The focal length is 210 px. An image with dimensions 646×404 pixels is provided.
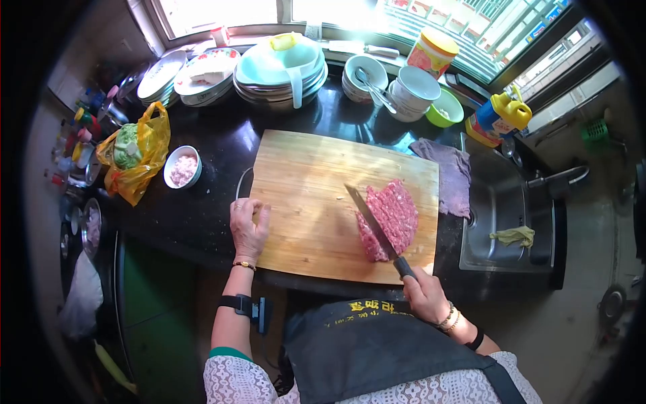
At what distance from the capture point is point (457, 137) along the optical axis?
0.53m

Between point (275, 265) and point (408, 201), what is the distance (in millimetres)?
320

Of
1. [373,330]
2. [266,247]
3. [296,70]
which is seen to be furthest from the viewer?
[266,247]

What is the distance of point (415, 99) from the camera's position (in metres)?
0.40

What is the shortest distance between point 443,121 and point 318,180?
1.262 feet

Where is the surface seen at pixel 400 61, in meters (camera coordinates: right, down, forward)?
(0.188, -0.428, 0.452)

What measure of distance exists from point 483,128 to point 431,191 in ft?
0.99

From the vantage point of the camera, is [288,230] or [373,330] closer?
[373,330]

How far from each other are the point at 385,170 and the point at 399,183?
1.73 inches

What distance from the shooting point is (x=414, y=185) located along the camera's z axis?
46.4 cm

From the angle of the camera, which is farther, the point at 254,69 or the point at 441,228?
the point at 441,228

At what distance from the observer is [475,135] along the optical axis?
1.731ft

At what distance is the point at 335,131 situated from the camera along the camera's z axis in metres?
0.70

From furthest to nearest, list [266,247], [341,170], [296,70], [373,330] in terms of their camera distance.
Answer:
1. [341,170]
2. [266,247]
3. [296,70]
4. [373,330]

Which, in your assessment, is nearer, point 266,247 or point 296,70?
point 296,70

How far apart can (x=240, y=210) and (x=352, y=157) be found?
0.864 feet

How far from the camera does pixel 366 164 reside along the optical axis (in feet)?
1.49

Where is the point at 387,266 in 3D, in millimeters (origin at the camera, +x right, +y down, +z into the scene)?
(114, 120, 426)

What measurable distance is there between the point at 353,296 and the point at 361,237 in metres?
0.13

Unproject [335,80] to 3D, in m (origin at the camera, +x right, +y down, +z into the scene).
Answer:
(0.002, -0.374, 0.503)

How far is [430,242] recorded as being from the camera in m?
0.45

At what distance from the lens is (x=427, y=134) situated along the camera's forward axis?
1.754 ft

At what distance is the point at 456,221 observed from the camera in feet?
1.60
